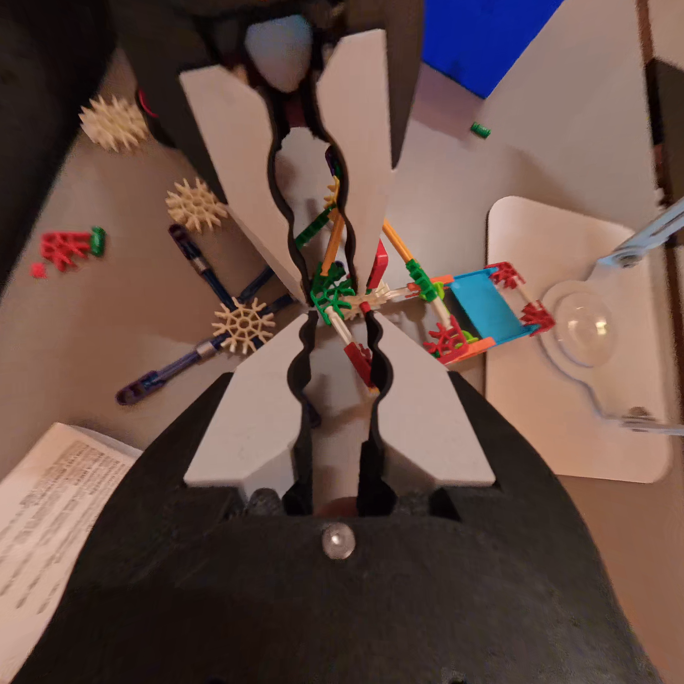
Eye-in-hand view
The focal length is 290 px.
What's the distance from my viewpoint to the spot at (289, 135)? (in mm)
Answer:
about 224mm
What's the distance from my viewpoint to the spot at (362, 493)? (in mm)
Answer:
about 182mm
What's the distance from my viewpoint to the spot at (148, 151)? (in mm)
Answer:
about 198mm
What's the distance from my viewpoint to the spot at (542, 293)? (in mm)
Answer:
about 240mm
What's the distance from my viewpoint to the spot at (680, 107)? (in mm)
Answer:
about 335mm
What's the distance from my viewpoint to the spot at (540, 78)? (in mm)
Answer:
about 296mm
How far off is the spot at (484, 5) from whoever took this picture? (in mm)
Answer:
about 216mm
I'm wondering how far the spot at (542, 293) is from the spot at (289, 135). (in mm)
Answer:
about 241mm
